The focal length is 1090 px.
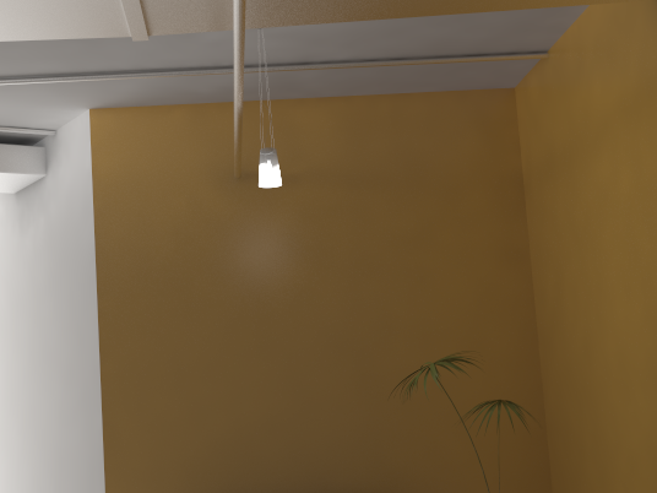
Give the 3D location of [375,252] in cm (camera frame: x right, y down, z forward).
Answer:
(44, 5, 1014)

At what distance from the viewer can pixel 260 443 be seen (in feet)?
32.2

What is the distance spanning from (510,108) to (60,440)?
5.41 meters

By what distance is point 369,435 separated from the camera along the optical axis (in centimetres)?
990

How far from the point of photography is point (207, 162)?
1012 centimetres

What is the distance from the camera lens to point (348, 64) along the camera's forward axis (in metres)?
9.21

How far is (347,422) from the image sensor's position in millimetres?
9901

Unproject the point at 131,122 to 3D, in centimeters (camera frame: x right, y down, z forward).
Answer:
(-184, -116, 1011)

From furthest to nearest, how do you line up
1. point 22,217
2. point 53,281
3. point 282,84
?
point 22,217 → point 53,281 → point 282,84

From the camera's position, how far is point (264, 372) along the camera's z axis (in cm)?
990

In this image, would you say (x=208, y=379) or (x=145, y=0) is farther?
(x=208, y=379)

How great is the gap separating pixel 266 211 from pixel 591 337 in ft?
10.4

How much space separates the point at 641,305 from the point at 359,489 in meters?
3.42

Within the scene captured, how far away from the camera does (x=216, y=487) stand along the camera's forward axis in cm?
972

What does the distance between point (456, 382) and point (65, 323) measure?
379 centimetres

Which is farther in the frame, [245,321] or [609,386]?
[245,321]

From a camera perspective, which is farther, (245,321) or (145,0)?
(245,321)

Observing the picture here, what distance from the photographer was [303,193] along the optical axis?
33.3 feet

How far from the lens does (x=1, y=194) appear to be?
12125mm

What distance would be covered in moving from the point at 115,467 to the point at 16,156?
11.0ft

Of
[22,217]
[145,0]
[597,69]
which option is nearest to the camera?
[145,0]

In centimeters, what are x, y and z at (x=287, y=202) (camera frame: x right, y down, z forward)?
(-39, -41, 1013)

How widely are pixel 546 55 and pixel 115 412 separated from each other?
4.91m
